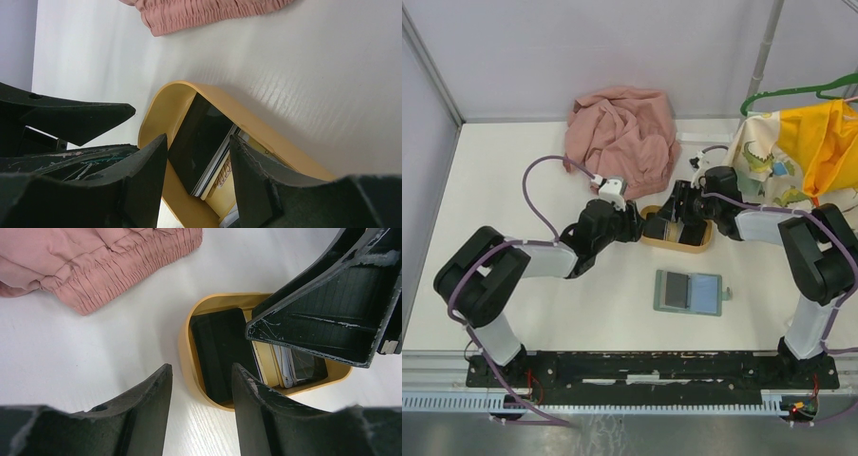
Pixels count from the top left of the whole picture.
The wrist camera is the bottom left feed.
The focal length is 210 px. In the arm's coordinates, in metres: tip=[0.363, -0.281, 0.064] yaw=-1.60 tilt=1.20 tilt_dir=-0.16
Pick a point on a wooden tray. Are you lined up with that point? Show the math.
Wooden tray: at (184, 352)
Spot straight below the gripper: (197, 370)
Error right in the picture ≈ -0.008 m
Error up in the picture ≈ 0.017 m
Picture right, in the arm's axes = (cos(yaw), sin(yaw)) = (cos(-1.60), sin(-1.60)) = (-0.029, -1.000)
Picture up, in the arm's axes = (-sin(yaw), cos(yaw)) = (1.000, -0.029)
Move = error right * picture right + error up * picture up = -0.008 * (-0.029, -1.000) + 0.017 * (1.000, -0.029) = (0.017, 0.008) m
New position = tip + move = (0.363, -0.281) + (0.017, 0.008) = (0.380, -0.273) m
Distance to move = sqrt(0.017^2 + 0.008^2) = 0.019 m
Lined up (within 0.02 m)? 0.019 < 0.02, so yes
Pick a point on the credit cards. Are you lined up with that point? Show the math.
Credit cards: at (286, 366)
Spot straight below the gripper: (197, 370)
Error right in the picture ≈ 0.104 m
Error up in the picture ≈ 0.013 m
Picture right, in the arm's axes = (cos(yaw), sin(yaw)) = (cos(-1.60), sin(-1.60)) = (-0.029, -1.000)
Picture up, in the arm's axes = (-sin(yaw), cos(yaw)) = (1.000, -0.029)
Move = error right * picture right + error up * picture up = 0.104 * (-0.029, -1.000) + 0.013 * (1.000, -0.029) = (0.010, -0.104) m
New position = tip + move = (0.363, -0.281) + (0.010, -0.104) = (0.373, -0.385) m
Distance to move = sqrt(0.010^2 + (-0.104)^2) = 0.104 m
Lined up (within 0.02 m)? 0.104 >= 0.02, so no
